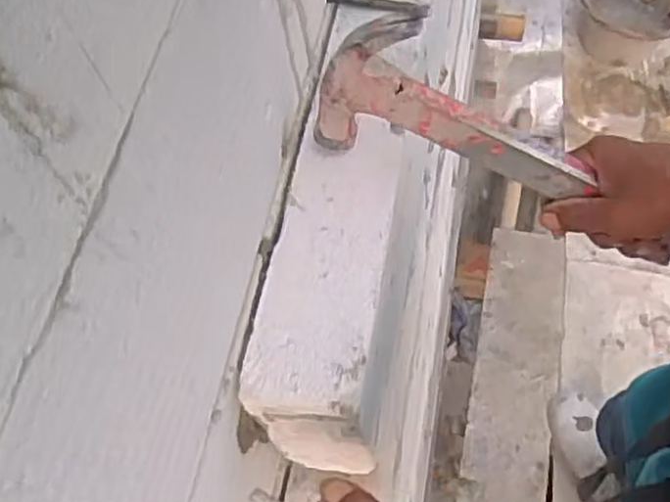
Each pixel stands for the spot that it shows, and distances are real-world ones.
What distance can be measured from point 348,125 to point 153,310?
0.699ft

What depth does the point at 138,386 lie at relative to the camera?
1.101 ft

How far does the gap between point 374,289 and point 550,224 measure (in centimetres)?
12.8

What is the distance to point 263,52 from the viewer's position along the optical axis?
1.436ft

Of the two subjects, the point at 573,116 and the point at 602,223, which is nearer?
the point at 602,223

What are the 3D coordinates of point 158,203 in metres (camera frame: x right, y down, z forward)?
(-0.074, -0.021, 0.320)

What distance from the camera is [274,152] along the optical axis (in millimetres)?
489

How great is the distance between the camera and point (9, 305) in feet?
0.764

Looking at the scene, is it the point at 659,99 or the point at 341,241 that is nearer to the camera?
the point at 341,241

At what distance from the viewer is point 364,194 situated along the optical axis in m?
0.504

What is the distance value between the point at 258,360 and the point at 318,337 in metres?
0.039

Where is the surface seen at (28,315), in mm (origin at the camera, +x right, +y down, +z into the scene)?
(-94, 19, 242)

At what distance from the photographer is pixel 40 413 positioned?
0.854 ft

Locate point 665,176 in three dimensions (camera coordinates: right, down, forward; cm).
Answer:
(19.8, -4.4, 42.1)

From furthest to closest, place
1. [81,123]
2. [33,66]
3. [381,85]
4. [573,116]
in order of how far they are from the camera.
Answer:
[573,116] → [381,85] → [81,123] → [33,66]

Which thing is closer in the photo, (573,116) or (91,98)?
(91,98)

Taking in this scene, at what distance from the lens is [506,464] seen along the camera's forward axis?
2.807 metres

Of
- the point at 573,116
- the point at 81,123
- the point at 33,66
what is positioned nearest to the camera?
the point at 33,66

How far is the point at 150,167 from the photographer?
30.6 cm

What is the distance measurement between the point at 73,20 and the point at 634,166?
33.0cm

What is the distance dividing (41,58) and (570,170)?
33.4 cm

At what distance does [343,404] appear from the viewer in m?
0.440

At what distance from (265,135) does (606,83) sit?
4.034 ft
